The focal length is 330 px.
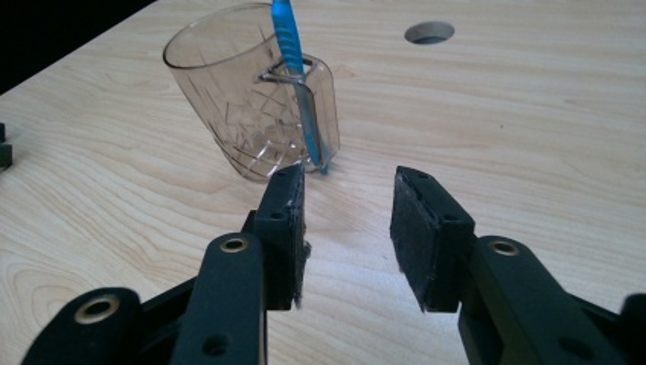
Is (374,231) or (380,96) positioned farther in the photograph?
(380,96)

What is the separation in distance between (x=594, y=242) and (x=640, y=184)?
0.167 ft

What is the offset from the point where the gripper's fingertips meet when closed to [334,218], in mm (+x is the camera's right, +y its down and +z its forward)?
(-1, 17, 103)

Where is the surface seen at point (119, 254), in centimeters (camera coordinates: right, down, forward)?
(-14.4, 5.2, 23.3)

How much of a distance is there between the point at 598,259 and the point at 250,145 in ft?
0.668

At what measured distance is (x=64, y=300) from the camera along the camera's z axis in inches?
8.56

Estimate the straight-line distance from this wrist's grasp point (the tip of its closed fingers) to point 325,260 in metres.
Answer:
0.094

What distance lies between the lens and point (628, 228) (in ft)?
0.565

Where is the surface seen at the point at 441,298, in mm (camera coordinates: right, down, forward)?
(28, 28, 79)

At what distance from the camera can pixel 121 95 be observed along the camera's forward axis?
0.400m

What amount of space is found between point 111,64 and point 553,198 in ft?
1.801

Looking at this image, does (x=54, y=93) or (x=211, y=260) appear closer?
(x=211, y=260)

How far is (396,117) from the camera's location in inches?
10.50

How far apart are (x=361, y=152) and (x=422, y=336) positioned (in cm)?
13.4

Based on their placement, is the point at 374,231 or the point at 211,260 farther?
the point at 374,231

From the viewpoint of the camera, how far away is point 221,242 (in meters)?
0.071

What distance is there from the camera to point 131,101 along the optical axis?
0.385 metres

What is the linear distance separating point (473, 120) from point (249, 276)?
233 millimetres

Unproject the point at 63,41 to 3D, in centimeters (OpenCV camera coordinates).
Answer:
(-63.0, -34.2, 79.9)

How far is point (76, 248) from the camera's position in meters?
0.247

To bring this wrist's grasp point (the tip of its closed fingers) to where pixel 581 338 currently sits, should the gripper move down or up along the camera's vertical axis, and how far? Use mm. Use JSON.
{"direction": "down", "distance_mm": 17}

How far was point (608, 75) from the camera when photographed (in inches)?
9.81

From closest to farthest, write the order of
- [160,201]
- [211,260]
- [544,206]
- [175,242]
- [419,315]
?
[211,260] → [419,315] → [544,206] → [175,242] → [160,201]

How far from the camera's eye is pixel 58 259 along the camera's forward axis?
0.798 ft

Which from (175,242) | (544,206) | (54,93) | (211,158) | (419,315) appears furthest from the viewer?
(54,93)

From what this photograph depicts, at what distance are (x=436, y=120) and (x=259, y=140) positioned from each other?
136mm

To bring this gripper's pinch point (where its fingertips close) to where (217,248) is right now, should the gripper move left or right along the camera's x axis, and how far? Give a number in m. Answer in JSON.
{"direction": "left", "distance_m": 0.031}
